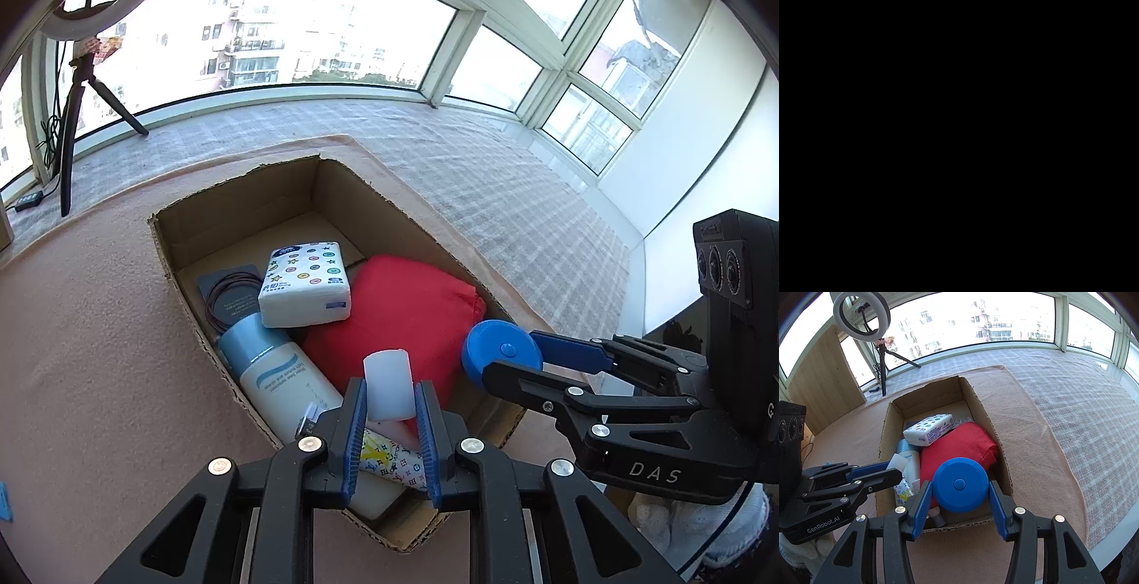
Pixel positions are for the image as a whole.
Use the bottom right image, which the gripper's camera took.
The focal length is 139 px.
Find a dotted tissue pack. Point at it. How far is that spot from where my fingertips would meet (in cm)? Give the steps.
Where the fingertips would meet: at (960, 486), depth: about 12.9 cm
Dotted tissue pack: at (929, 431), depth: about 19.6 cm
Forward = object depth - fingertip depth = 19.6 - 12.9 = 6.7 cm
Right of the fingertips: about -4.4 cm
Down from the fingertips: about -6.0 cm
Total distance = sqrt(forward^2 + right^2 + down^2) = sqrt(6.7^2 + (-4.4)^2 + (-6.0)^2) = 10.0 cm
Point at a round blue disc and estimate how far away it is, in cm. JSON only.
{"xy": [961, 485], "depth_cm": 11.5}
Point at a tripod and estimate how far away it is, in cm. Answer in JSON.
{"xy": [883, 366], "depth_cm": 38.0}
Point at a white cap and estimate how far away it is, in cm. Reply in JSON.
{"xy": [898, 460], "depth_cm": 14.3}
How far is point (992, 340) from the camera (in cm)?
46.7
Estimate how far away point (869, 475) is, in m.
0.111
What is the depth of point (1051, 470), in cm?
18.6
